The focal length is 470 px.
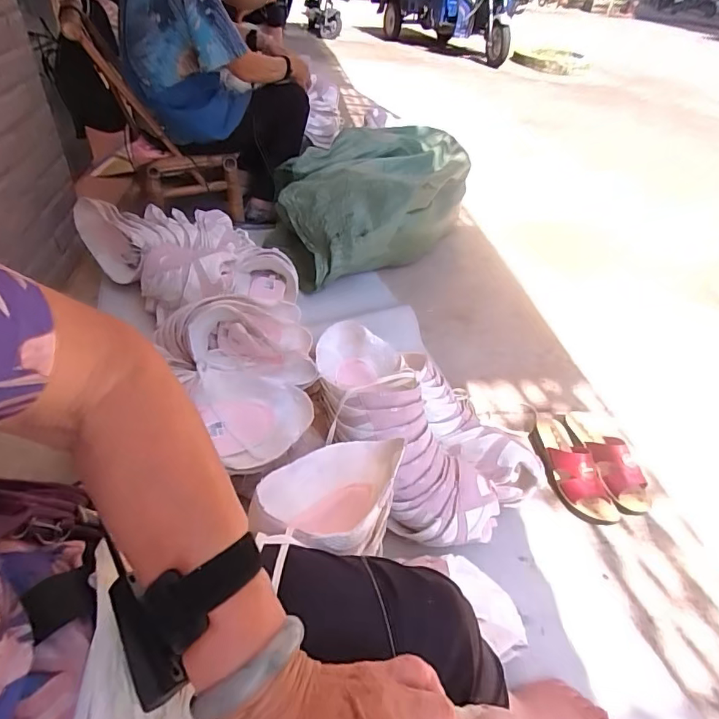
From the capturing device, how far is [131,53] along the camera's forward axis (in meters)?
1.132

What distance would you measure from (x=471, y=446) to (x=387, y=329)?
18.24 inches

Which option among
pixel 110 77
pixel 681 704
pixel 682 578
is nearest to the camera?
pixel 681 704

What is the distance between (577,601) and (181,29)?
4.800 feet

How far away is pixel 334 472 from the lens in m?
0.596

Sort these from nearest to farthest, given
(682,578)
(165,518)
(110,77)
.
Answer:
(165,518) → (682,578) → (110,77)

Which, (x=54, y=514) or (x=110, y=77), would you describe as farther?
(x=110, y=77)

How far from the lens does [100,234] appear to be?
1091 mm

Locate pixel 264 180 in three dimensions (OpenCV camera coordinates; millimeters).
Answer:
(-349, -663, 1676)

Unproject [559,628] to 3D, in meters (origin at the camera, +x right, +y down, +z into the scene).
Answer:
(0.307, 0.409, 0.780)

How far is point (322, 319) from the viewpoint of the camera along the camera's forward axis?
4.117ft

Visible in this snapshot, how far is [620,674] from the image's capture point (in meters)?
0.740

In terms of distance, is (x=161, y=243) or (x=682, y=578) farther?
(x=161, y=243)

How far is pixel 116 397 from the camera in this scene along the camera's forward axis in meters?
0.255

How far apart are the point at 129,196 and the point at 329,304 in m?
0.965

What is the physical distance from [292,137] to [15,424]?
1.396m

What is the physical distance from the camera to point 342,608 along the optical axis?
0.374m

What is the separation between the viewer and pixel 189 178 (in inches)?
58.53

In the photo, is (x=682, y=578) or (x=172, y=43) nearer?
(x=682, y=578)

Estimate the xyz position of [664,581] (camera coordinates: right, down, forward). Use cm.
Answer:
(51.4, 37.0, 85.0)

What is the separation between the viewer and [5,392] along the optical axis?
0.713 ft

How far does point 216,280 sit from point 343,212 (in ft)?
1.344

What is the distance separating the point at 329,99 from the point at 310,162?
0.518 metres
